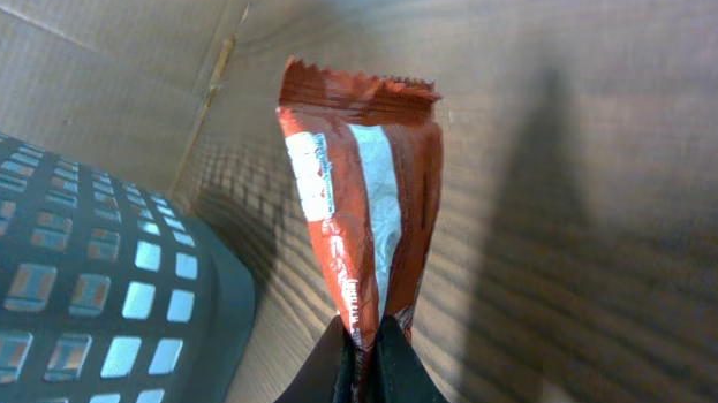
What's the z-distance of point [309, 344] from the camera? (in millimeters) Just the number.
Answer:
205
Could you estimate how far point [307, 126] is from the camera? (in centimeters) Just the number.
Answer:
8.6
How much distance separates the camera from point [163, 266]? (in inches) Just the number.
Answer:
8.5
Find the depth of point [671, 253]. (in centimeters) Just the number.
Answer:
10.4
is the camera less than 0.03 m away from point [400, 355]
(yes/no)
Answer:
no
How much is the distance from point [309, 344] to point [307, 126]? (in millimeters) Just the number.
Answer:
154
